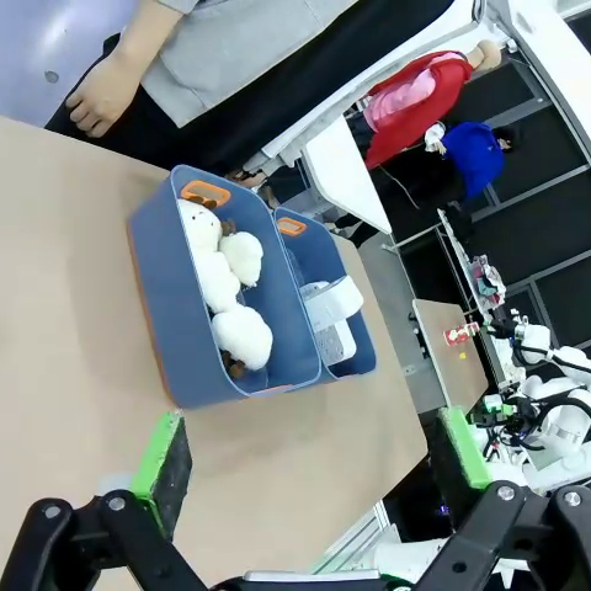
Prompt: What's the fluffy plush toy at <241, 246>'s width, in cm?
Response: about 4.9 cm

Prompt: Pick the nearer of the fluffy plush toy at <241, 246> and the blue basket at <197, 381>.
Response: the blue basket

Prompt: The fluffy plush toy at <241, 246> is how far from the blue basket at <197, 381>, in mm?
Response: about 216 mm

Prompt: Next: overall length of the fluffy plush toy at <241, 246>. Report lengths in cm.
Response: about 6.9 cm

